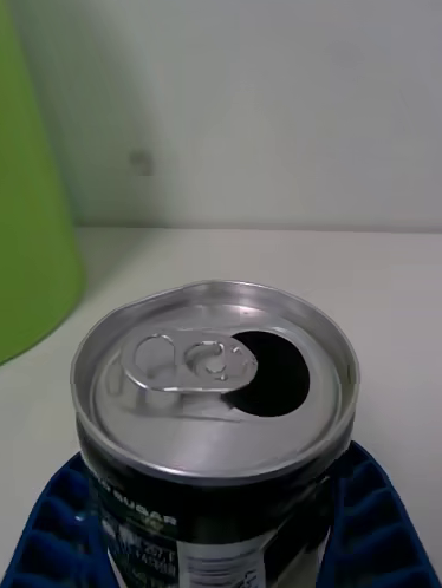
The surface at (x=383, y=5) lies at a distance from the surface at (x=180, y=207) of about 0.175 meters.
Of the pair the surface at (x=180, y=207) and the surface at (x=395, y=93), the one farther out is the surface at (x=180, y=207).
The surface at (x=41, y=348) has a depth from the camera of 0.254 meters.
